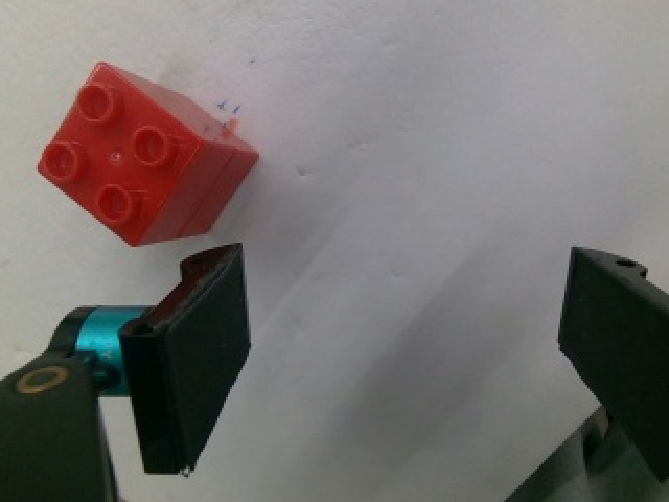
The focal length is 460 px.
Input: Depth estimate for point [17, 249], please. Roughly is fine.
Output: ~16 cm
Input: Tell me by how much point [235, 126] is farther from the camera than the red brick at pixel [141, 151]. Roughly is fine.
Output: ~4 cm
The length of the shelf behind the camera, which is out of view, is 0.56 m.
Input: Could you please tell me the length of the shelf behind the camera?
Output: 0.56 m
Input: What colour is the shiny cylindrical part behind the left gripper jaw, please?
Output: It is a metallic teal blue.
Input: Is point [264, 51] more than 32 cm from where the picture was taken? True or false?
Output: False
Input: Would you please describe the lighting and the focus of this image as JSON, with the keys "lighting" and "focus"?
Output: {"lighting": "soft, with diffuse shadows", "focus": "slightly soft"}
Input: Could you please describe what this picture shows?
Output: A red toy brick with four round studs rests on a pale surface, with the two dark jaws of an open gripper reaching in from the left and right.
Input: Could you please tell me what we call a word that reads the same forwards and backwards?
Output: A palindrome
